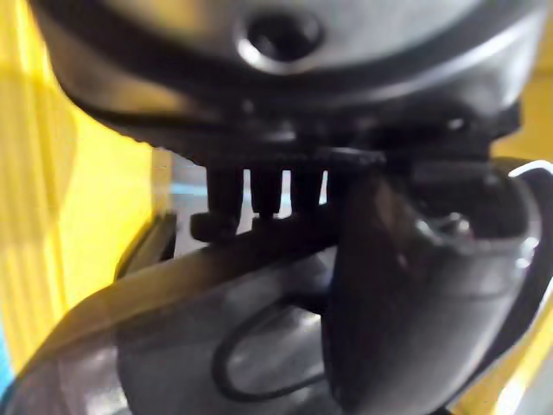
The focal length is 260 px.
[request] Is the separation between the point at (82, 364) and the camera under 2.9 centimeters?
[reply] nope
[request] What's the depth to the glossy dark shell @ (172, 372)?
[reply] 7.8 centimeters
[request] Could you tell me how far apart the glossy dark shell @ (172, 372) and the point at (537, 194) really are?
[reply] 16.9 centimeters
